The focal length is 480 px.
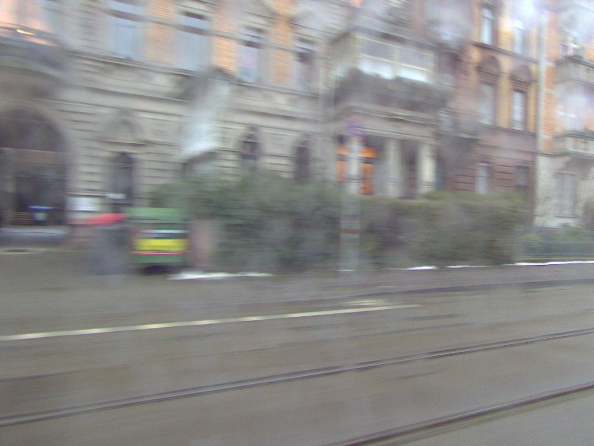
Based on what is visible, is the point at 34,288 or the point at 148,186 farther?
the point at 148,186

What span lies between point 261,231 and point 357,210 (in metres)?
2.76

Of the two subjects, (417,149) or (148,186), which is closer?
(148,186)

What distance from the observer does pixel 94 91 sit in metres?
15.4

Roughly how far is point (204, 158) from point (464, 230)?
812cm

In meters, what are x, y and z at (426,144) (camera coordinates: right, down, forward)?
(5.24, -3.03, 18.91)

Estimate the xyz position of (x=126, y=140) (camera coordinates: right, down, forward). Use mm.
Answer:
(-5545, -2583, 15876)

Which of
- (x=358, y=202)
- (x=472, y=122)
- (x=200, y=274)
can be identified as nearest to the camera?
(x=200, y=274)

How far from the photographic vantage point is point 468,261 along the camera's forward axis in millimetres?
14185

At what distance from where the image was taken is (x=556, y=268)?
13.4m

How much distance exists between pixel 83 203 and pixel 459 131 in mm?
16040

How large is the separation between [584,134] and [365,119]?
15.1m

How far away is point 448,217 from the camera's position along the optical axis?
1405 cm

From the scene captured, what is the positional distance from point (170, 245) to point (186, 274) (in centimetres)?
88

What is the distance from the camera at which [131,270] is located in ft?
33.3

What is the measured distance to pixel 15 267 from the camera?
33.4ft

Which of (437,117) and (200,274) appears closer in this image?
(200,274)

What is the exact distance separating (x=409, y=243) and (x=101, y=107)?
1044 cm

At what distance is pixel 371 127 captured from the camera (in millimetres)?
17858

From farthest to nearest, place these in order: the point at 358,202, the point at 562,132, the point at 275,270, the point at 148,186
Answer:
the point at 562,132 → the point at 148,186 → the point at 358,202 → the point at 275,270

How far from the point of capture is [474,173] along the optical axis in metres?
22.8

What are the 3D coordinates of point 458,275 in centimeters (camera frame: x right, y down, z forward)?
(392, 121, 1133)

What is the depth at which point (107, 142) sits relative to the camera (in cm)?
1568
